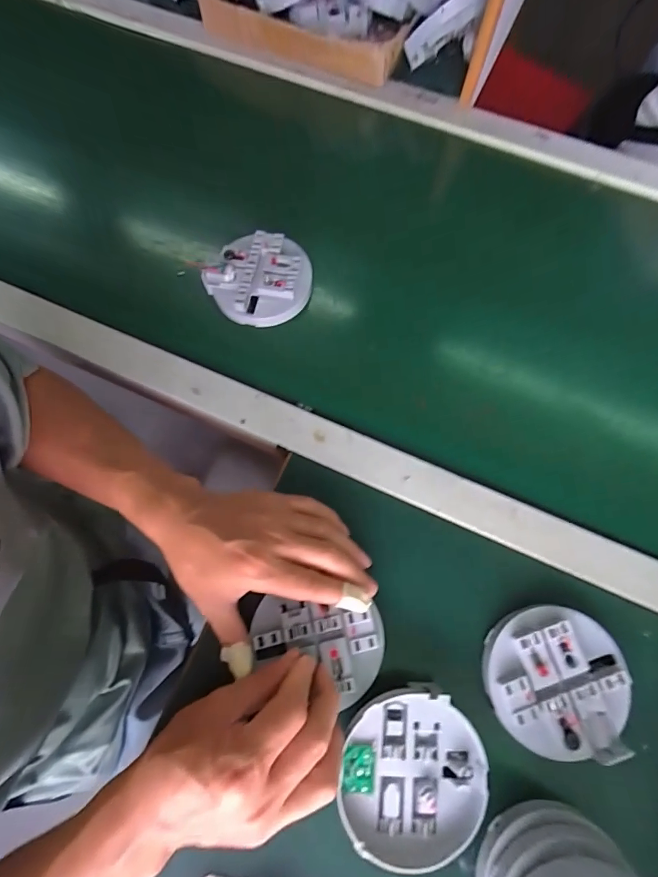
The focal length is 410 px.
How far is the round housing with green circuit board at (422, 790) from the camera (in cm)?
29.8
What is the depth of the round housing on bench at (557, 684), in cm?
31.4
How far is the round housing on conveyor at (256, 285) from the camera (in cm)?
42.1
